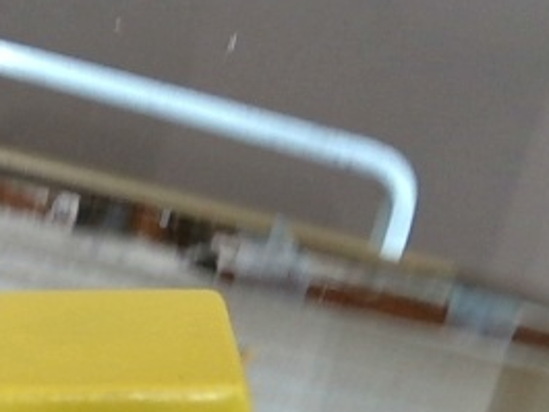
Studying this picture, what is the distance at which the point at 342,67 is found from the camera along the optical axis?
1.303ft

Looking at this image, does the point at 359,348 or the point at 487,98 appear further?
the point at 487,98

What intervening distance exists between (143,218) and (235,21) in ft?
0.607

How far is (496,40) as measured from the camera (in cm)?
41.3

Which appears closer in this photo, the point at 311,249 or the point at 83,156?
the point at 311,249

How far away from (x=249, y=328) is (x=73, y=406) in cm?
18.0

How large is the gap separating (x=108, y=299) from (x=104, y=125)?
233 millimetres

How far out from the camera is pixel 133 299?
15.5cm

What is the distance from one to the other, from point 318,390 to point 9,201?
0.149 m

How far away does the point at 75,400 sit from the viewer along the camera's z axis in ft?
0.369

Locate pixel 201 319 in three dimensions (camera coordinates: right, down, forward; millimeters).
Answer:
(-13, 21, 145)

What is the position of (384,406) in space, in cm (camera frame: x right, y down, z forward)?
(4.0, 7.5, 30.9)

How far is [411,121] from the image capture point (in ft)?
1.349

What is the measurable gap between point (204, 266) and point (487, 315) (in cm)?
8.0

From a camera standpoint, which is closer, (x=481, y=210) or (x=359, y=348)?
(x=359, y=348)

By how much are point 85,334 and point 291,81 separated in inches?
10.73

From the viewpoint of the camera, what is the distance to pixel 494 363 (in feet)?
1.040

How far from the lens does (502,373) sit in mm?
316

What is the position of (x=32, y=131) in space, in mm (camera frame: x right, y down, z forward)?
(-114, -35, 366)

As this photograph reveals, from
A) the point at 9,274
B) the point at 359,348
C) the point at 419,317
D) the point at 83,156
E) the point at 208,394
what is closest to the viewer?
the point at 208,394

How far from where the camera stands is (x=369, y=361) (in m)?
0.304

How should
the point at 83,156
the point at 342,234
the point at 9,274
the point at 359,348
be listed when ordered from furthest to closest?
1. the point at 342,234
2. the point at 83,156
3. the point at 359,348
4. the point at 9,274

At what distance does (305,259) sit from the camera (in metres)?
0.224
